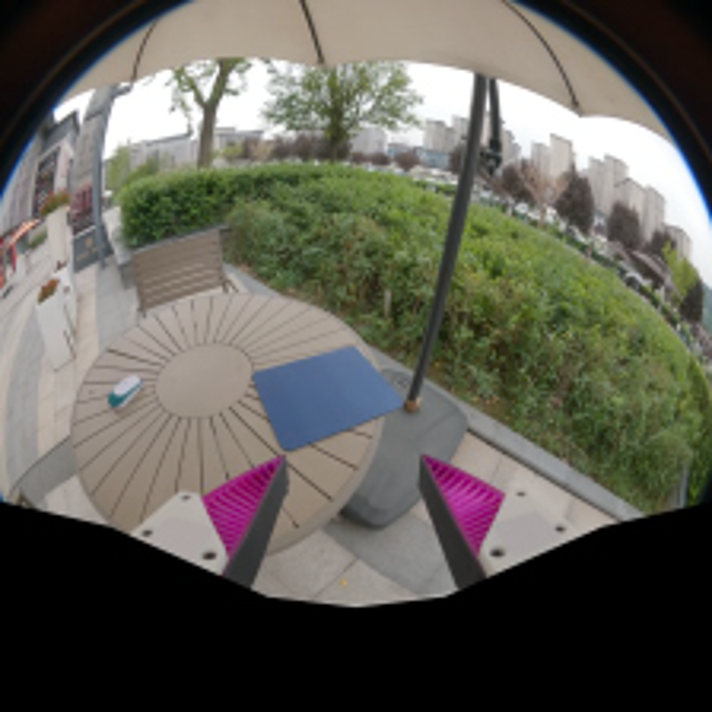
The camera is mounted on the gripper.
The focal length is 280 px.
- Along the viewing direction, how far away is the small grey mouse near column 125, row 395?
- 16.8 inches, roughly.
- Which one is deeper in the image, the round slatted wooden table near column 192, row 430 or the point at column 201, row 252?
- The more distant is the point at column 201, row 252.
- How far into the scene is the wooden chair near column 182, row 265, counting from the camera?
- It's 41.9 inches away.
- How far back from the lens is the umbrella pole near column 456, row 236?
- Looks like 29.7 inches.
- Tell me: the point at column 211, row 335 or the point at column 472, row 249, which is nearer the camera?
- The nearer one is the point at column 211, row 335.
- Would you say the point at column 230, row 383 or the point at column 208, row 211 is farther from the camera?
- I think the point at column 208, row 211.
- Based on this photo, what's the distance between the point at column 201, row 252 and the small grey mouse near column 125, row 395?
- That's roughly 36.1 inches.
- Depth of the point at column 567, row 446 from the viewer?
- About 48.3 inches from the camera.
